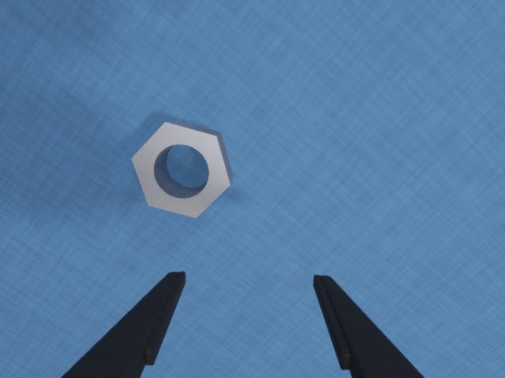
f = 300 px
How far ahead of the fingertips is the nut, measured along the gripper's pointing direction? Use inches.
~1.7 inches
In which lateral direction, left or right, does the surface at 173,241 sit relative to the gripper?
Left
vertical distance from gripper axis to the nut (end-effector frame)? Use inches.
Up 1.0 inches
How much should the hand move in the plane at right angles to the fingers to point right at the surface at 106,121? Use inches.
Left 2.8 inches and up 2.0 inches
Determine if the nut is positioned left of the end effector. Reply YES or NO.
YES
